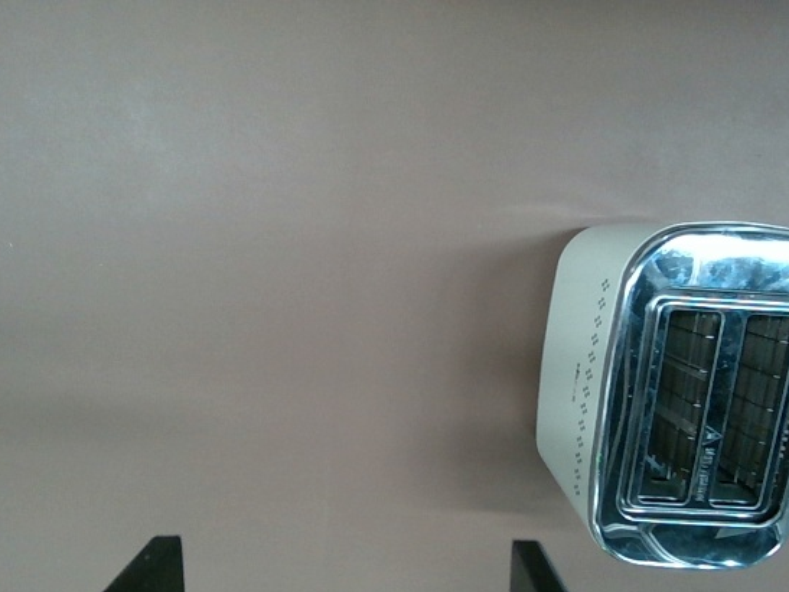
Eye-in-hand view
Question: Before grasping the toaster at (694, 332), should you move the gripper right?
Answer: Yes.

Question: What's the along-axis gap between the gripper tips and the toaster in cm?
Answer: Approximately 22.3 centimetres.

